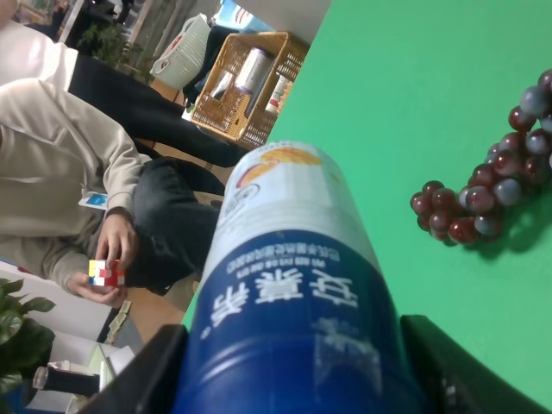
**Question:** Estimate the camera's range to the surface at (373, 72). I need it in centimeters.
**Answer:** Estimated at 54.9 centimeters.

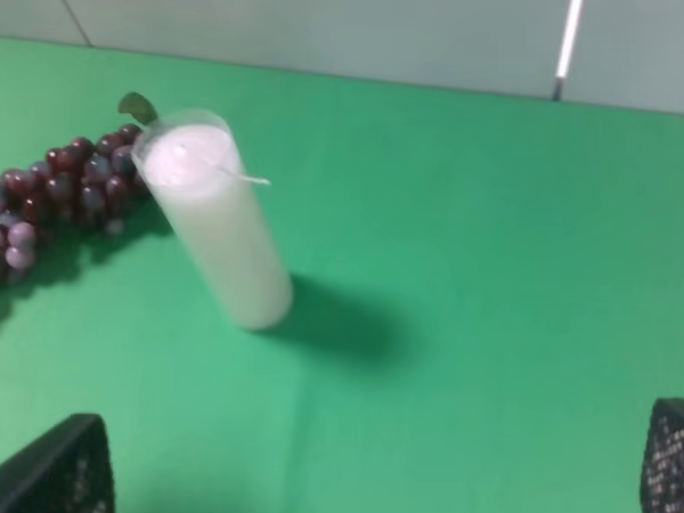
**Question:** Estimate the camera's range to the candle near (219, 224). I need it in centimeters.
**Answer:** Estimated at 35.3 centimeters.

